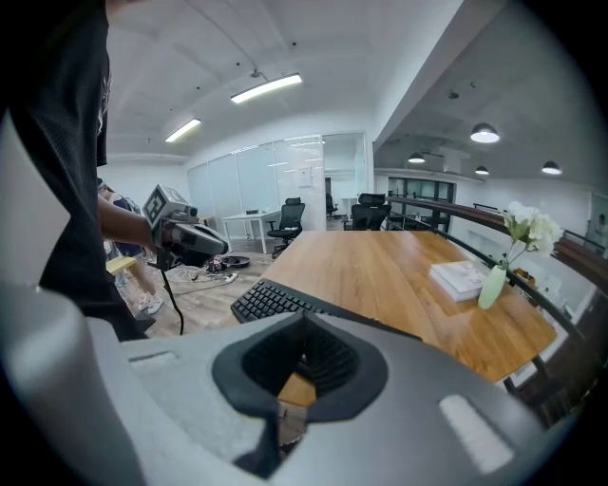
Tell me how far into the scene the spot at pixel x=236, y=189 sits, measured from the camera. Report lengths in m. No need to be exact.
I'd estimate 3.61 metres.

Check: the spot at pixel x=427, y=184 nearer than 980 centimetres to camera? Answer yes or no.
yes

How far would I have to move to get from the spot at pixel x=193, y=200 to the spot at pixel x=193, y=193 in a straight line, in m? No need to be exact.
They're about 0.26 metres apart.

